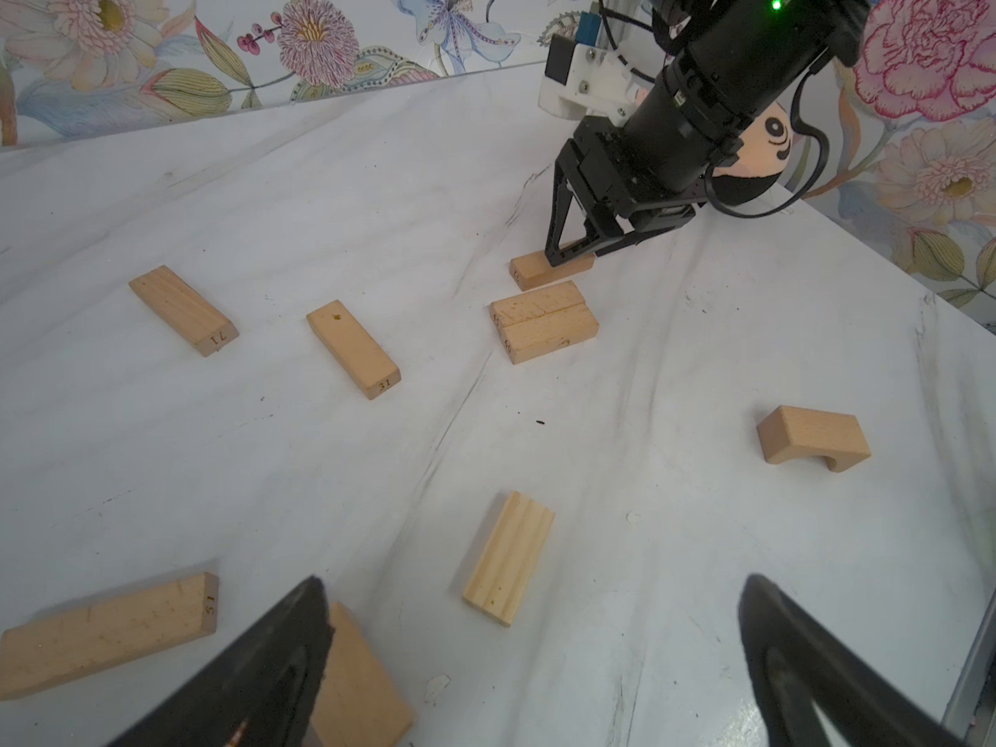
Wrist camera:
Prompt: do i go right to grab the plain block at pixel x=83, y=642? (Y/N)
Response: N

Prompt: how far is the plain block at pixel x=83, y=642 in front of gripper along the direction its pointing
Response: 2.1 inches

